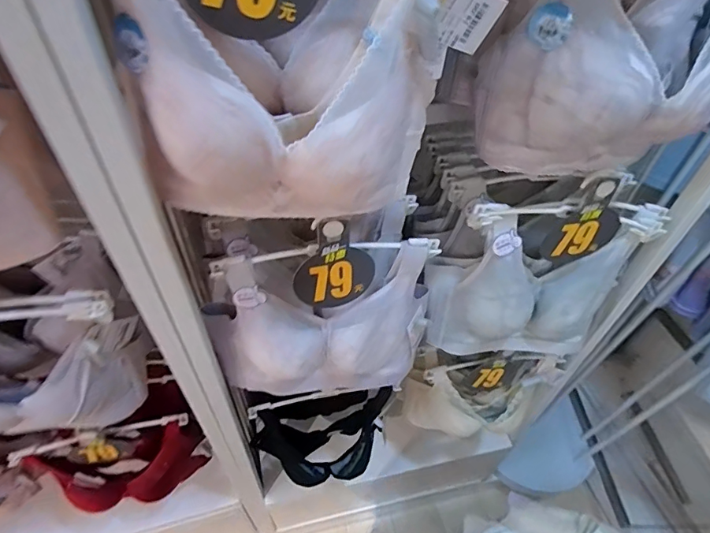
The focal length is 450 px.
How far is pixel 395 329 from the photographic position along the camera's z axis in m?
0.624

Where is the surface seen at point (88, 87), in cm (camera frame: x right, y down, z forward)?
(-18.7, -12.6, 31.1)

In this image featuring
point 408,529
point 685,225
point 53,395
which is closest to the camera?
point 53,395

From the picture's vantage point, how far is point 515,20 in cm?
45.3

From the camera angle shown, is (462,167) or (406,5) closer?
(406,5)

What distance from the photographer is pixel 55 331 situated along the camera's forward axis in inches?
22.47

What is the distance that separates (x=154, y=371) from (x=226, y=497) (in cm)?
43.0

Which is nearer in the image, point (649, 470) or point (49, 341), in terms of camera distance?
point (49, 341)

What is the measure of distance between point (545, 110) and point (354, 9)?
214mm

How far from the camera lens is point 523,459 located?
1449 mm

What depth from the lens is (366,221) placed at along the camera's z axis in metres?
0.644

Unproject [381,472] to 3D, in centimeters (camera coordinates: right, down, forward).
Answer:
(6.3, 49.7, 109.9)

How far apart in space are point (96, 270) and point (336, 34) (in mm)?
420

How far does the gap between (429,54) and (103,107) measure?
254 millimetres

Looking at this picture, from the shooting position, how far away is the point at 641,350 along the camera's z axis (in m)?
1.586

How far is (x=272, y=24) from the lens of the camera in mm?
315

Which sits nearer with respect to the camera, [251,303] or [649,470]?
[251,303]

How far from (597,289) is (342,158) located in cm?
49.0

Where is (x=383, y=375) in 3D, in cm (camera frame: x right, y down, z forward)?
(4.2, 16.6, 69.3)

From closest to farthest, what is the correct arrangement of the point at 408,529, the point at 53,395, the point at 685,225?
the point at 53,395 → the point at 685,225 → the point at 408,529

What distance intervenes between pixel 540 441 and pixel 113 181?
1461 mm

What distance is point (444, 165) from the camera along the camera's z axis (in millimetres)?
648

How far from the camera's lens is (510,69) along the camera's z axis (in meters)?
0.465
